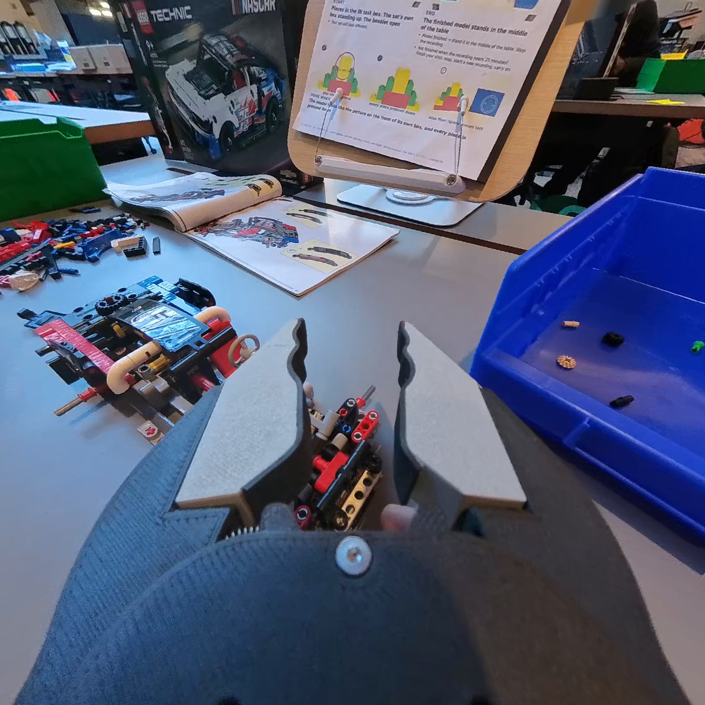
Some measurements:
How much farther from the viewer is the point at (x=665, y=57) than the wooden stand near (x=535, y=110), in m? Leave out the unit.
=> 1.132
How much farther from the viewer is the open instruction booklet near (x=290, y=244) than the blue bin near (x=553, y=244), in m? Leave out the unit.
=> 0.218
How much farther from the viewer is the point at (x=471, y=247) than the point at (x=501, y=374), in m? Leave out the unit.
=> 0.217
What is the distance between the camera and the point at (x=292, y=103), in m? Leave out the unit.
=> 0.437
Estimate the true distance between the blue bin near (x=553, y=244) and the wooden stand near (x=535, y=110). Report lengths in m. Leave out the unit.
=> 0.261
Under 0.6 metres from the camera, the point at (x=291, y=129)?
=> Yes
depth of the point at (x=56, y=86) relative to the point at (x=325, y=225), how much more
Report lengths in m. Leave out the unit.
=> 2.682
